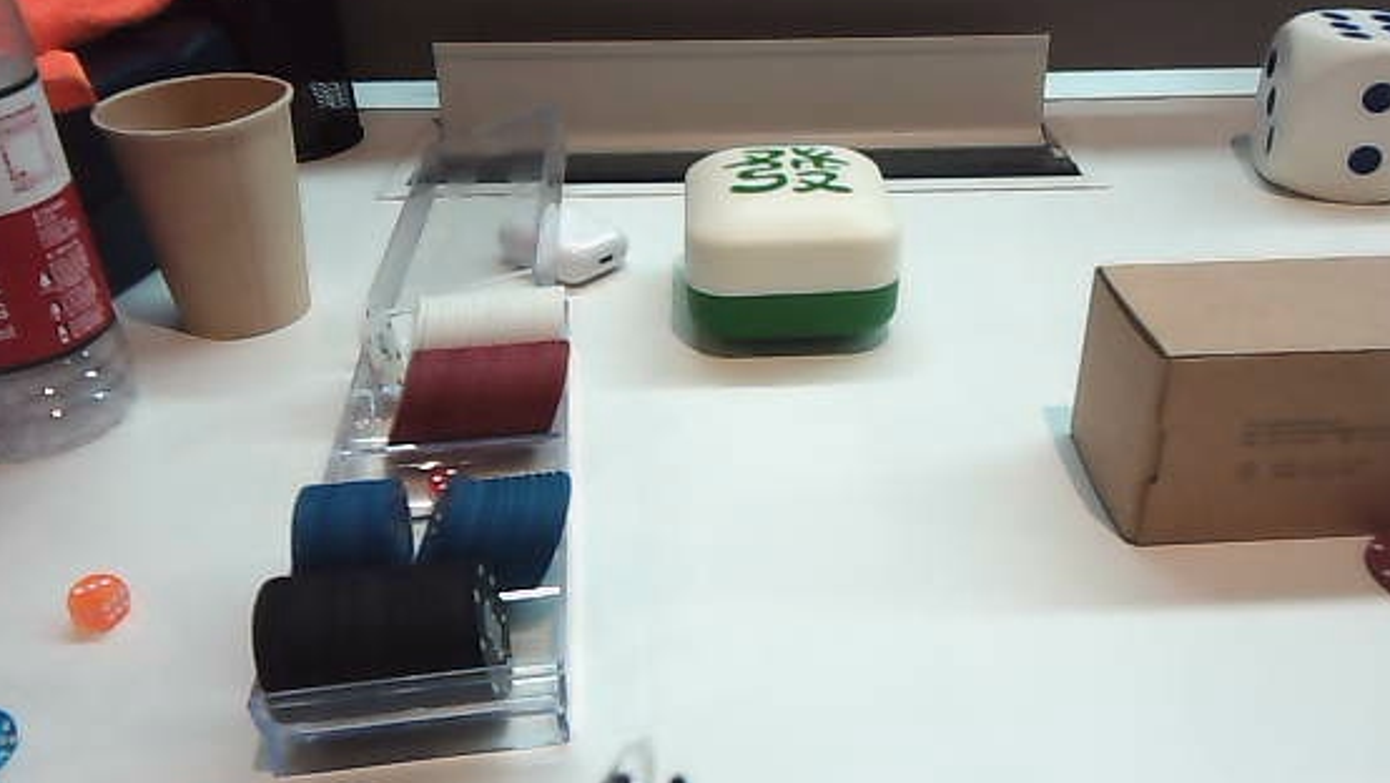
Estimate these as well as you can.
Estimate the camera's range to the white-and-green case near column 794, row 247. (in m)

Maybe 0.434 metres.

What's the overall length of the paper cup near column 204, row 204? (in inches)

I'd guess 4.4 inches.

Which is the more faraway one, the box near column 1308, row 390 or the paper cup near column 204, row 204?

That's the paper cup.

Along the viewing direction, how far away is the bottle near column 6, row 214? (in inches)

Roughly 14.3 inches.

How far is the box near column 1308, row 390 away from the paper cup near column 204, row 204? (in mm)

I get 395 millimetres.

